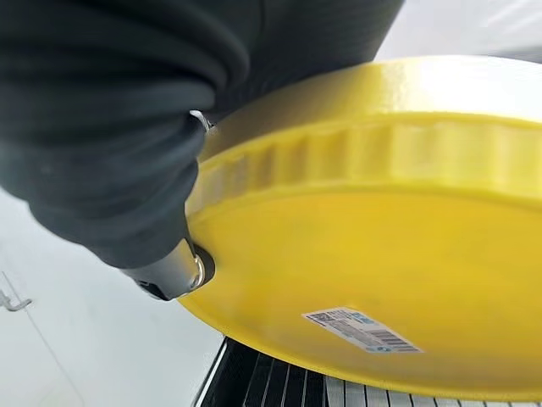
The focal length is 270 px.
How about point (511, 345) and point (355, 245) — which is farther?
point (511, 345)

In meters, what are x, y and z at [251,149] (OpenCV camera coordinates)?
(-0.002, -0.018, 0.071)

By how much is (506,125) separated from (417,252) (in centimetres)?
5.5

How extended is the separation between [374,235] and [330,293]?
5.2 cm

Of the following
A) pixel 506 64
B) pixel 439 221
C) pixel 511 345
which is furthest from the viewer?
pixel 511 345

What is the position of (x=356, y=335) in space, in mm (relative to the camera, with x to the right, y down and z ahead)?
(61, 73, 165)

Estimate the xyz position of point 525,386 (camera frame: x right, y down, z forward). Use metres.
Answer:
(0.163, 0.104, 0.158)

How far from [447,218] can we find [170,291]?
89 millimetres

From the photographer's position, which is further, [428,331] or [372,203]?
[428,331]

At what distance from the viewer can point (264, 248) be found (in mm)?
110

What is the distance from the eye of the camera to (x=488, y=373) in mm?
164

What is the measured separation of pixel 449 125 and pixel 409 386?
0.212 meters

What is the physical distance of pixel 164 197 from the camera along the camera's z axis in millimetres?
64

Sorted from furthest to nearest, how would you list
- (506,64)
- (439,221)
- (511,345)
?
(511,345), (439,221), (506,64)

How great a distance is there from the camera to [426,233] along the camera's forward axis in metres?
0.084

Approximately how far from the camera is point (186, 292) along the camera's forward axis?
101 mm

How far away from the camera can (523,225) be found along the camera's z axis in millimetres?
71

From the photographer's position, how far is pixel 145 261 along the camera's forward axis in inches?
2.96

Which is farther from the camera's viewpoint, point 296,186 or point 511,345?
point 511,345

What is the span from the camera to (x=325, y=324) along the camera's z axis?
16.1cm

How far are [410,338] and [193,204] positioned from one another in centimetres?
14.8

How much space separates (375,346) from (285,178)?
6.21 inches

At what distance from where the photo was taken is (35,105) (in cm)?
4.1
